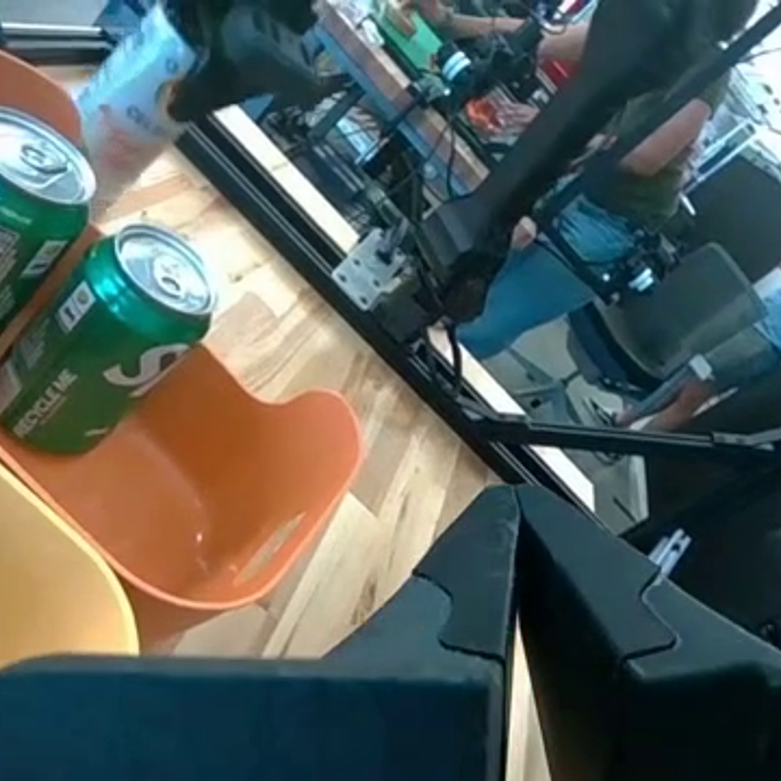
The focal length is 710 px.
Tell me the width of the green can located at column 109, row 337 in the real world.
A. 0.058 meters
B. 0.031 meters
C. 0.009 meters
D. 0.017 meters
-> A. 0.058 meters
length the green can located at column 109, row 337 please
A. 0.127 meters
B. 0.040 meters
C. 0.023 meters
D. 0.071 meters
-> A. 0.127 meters
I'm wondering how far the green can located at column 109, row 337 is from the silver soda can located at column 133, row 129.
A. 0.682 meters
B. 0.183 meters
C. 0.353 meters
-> B. 0.183 meters
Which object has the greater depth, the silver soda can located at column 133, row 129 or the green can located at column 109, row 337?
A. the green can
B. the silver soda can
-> B. the silver soda can
